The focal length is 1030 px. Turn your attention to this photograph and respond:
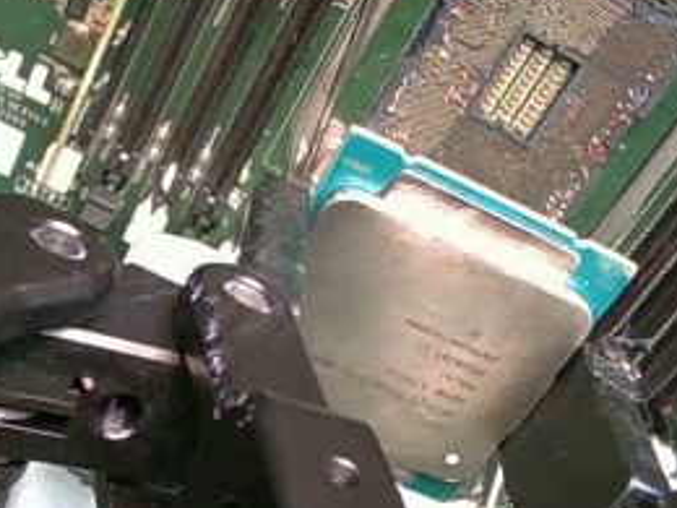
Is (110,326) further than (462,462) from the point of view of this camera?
No

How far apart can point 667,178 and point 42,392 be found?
0.166 meters

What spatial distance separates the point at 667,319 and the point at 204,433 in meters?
0.172

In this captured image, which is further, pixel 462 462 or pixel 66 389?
pixel 462 462

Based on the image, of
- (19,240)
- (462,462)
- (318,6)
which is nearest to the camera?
(19,240)

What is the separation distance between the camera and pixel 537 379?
147mm

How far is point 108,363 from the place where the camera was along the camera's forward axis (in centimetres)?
10.3

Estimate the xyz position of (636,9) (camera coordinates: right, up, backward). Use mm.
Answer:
(60, 49, -212)

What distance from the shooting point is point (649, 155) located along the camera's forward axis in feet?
0.742

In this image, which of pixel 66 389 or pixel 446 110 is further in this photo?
pixel 446 110

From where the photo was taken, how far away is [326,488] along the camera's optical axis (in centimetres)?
8.1

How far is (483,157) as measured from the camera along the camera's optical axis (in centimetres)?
22.7

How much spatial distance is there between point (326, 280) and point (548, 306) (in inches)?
1.20

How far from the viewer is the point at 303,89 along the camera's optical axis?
0.220 meters

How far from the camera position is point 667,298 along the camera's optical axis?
241 millimetres

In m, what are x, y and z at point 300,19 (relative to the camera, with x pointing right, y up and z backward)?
(-0.007, 0.046, -0.213)

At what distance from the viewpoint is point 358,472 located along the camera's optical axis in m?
0.085

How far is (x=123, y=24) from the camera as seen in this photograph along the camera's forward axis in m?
0.216

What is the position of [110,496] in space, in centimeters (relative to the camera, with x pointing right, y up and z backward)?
(-2.5, -2.6, -10.9)

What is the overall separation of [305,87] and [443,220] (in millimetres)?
90

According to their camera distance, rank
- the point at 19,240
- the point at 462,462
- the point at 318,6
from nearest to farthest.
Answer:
the point at 19,240
the point at 462,462
the point at 318,6

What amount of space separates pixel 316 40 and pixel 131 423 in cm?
12.5
